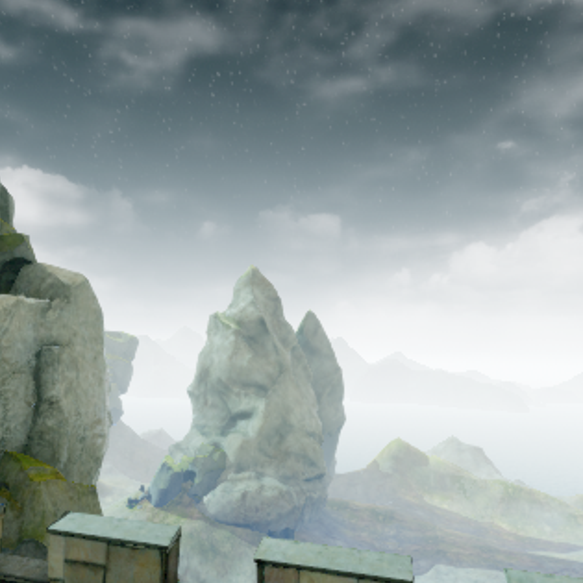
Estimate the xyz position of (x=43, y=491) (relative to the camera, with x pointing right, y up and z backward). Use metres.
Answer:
(-9.59, -7.59, -22.60)

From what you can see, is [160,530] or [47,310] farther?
[47,310]

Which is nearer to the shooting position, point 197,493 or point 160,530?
point 160,530

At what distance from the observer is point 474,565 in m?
63.2

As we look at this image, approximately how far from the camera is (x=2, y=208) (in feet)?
108

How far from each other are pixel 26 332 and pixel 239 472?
146ft

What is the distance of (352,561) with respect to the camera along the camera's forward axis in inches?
393

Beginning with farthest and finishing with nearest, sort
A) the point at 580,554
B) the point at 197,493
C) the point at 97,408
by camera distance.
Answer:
the point at 580,554 > the point at 197,493 > the point at 97,408

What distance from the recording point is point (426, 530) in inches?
2876

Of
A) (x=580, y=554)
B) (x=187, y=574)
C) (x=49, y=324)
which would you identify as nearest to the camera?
(x=49, y=324)

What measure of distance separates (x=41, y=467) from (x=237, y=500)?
41.5 meters

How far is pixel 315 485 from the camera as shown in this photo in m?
70.1

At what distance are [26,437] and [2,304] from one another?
5910mm

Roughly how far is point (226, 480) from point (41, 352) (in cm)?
4241

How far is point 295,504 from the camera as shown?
64.3 m

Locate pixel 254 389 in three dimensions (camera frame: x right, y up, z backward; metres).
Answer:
(-4.94, -11.30, -73.24)

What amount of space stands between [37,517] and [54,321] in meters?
9.03

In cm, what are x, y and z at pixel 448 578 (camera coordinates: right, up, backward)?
(1336, -2530, -6108)

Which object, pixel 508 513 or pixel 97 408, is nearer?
pixel 97 408

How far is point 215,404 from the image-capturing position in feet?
247

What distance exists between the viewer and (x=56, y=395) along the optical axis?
26291 mm

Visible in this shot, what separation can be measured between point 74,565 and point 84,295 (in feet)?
69.3

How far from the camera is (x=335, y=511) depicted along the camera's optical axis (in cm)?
7432
